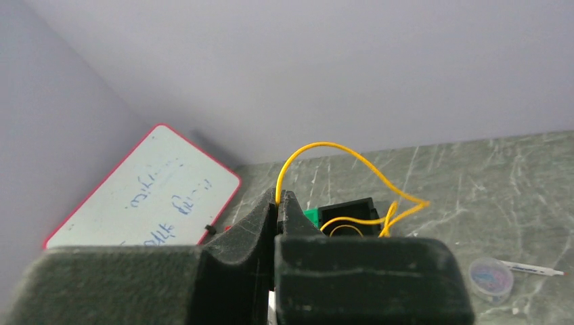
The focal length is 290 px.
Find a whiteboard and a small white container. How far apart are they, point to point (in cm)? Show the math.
Whiteboard: at (164, 194), depth ≈ 79.7 cm
Small white container: at (489, 272), depth ≈ 47.1 cm
Gap in the image plane ≈ 67.4 cm
Depth gap = 79.7 − 47.1 = 32.6 cm
Total distance = √(gap in the image plane² + depth gap²) = √(67.4² + 32.6²) = 74.9 cm
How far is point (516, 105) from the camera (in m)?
0.618
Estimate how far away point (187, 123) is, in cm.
92.6
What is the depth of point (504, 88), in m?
0.597
